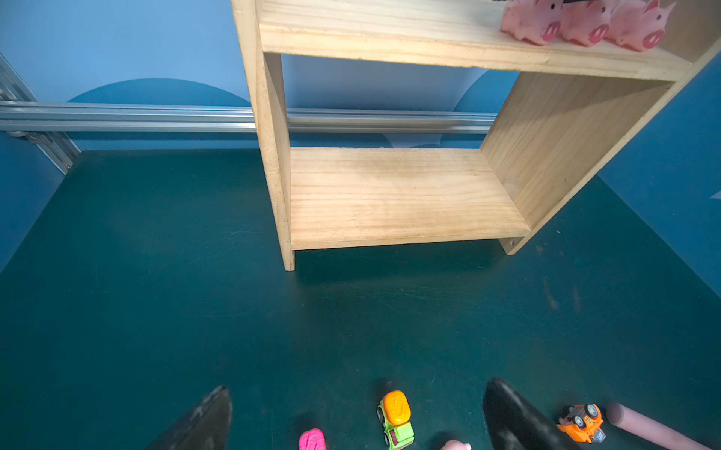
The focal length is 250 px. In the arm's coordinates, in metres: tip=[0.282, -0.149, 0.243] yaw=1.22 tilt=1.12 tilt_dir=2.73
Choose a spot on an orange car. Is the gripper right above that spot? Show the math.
Orange car: pixel (582, 422)
Where the gripper would land: (325, 434)
Gap right in the picture ≈ 0.299 m
Gap up in the picture ≈ 0.009 m
Picture right, in the arm's axes = (cos(yaw), sin(yaw)) = (cos(1.22), sin(1.22)) = (0.344, 0.939)
Picture up, in the arm's axes = (-sin(yaw), cos(yaw)) = (-0.939, 0.344)
Move = gap right * picture right + gap up * picture up = 0.299 * (0.344, 0.939) + 0.009 * (-0.939, 0.344) = (0.094, 0.284) m
Goal = tip + move = (0.282, -0.149) + (0.094, 0.284) = (0.376, 0.135) m
Distance to move = sqrt(0.094^2 + 0.284^2) = 0.299 m
Lined up (within 0.02 m)? 0.299 >= 0.02, so no
